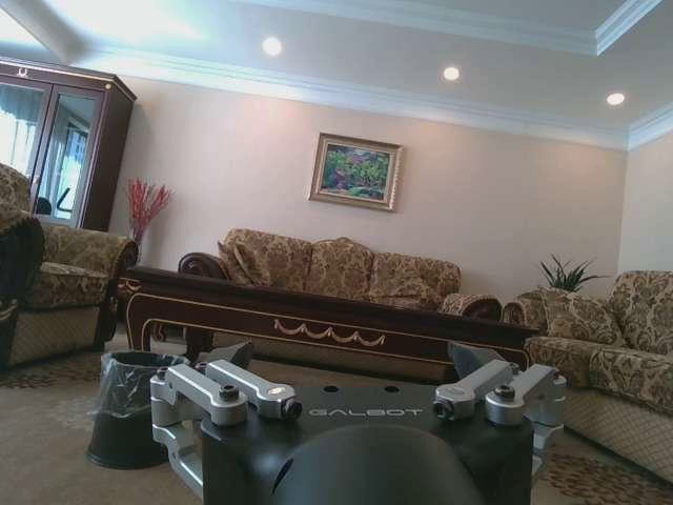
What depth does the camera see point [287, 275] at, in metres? The depth of point [287, 275] is 3.380m.
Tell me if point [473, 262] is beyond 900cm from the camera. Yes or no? No.
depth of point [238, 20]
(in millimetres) Point [238, 20] lies at roughly 3168mm from the camera.
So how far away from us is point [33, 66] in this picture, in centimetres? Point [33, 66] appears at a camera distance of 339.8cm.
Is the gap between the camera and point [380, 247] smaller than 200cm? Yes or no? No.
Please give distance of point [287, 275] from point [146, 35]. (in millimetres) Point [287, 275] and point [146, 35] sit about 2433mm from each other.
